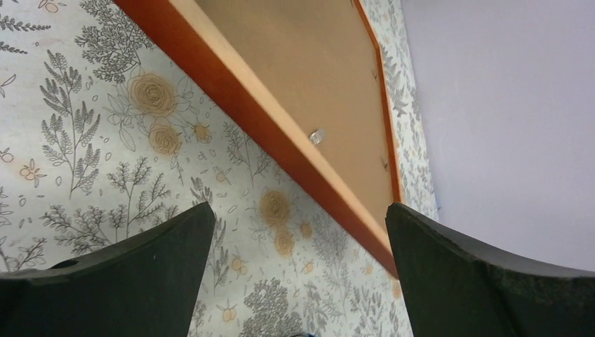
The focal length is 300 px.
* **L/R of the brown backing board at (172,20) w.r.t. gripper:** Left
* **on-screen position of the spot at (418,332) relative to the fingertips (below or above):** Below
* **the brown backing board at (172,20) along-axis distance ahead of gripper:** 0.03 m
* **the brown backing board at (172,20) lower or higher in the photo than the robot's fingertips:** Higher
